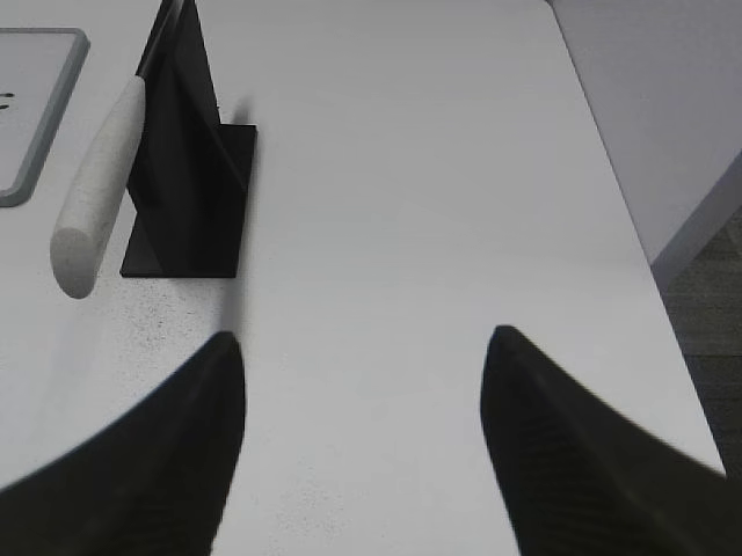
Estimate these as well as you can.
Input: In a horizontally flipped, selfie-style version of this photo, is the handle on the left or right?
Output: right
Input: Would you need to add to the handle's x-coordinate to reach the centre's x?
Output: yes
